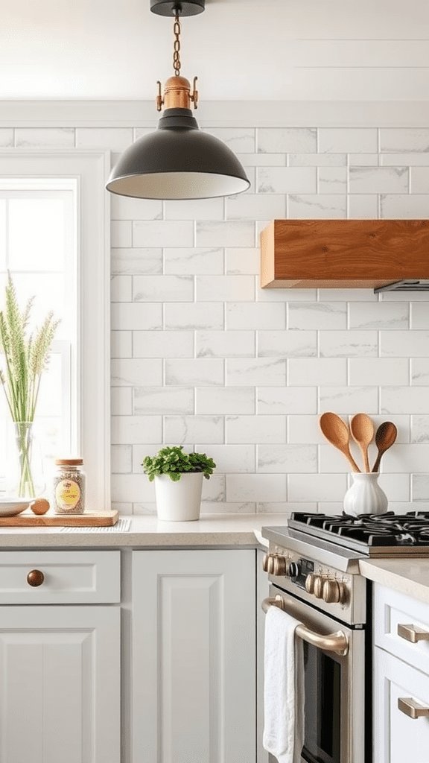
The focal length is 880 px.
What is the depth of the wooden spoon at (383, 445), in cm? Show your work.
Edges: (390, 421), (375, 472)
Real span across the view ≈ 20.0 cm
Span in pixels = √((390 - 375)² + (472 - 421)²) = 53 px
Distance from the camera = focal length · real span / span in pixels = 880 · 20.0 / 53 = 332.1 cm
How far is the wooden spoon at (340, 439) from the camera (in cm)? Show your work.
Edges: (319, 421), (361, 472)
Real span across the view ≈ 24.7 cm
Span in pixels = √((361 - 319)² + (472 - 421)²) = 66 px
Distance from the camera = focal length · real span / span in pixels = 880 · 24.7 / 66 = 329.3 cm
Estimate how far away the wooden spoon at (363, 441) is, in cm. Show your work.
Edges: (365, 413), (365, 472)
Real span across the view ≈ 22.0 cm
Span in pixels = 472 - 413 = 59 px
Distance from the camera = focal length · real span / span in pixels = 880 · 22.0 / 59 = 328.1 cm
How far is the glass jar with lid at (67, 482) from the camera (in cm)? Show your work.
Edges: (68, 458), (68, 514)
Real span across the view ≈ 19.4 cm
Span in pixels = 514 - 458 = 56 px
Distance from the camera = focal length · real span / span in pixels = 880 · 19.4 / 56 = 304.9 cm
